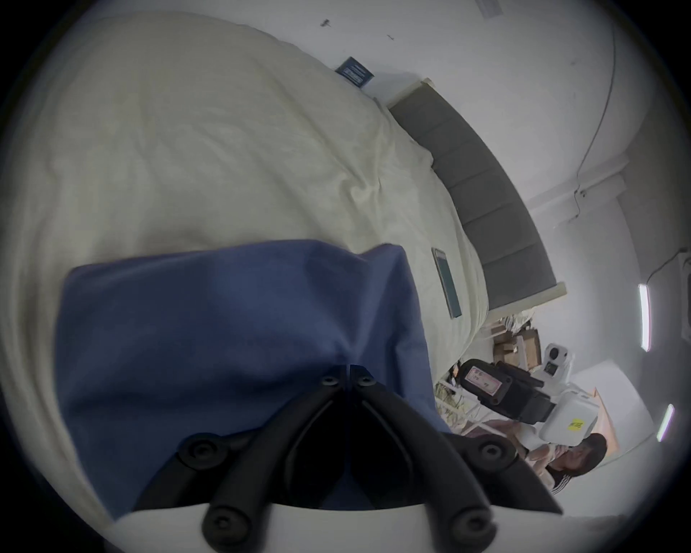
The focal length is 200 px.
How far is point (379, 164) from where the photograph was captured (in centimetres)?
35.6

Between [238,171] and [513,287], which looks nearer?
[238,171]

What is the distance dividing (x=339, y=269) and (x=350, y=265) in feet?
0.03

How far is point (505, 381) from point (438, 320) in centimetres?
19.3

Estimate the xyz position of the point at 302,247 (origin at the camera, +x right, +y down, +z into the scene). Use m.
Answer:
(-0.036, -0.024, 0.165)

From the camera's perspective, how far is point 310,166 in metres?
0.22

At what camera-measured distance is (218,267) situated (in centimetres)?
11.5

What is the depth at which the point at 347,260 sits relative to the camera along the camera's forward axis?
180 mm

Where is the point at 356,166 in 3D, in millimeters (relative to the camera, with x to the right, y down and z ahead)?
(15, -168, 284)

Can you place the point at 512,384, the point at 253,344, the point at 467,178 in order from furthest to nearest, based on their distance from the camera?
the point at 467,178, the point at 512,384, the point at 253,344

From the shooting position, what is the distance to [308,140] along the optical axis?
22.9 centimetres

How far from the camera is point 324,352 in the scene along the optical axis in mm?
145

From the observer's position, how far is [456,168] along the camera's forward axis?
2.151ft

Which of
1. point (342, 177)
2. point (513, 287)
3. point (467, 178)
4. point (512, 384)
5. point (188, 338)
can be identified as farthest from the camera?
point (467, 178)

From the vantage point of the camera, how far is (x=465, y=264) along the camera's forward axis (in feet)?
1.88

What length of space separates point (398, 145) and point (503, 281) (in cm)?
57.6

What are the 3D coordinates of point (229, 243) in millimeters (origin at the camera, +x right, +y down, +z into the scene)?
(-81, -23, 127)

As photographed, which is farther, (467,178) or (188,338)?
(467,178)

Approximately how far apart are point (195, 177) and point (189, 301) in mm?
94

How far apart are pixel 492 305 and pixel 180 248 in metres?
0.81

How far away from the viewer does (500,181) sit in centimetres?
55.3

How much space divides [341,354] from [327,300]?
0.146 ft

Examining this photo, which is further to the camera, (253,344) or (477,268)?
(477,268)
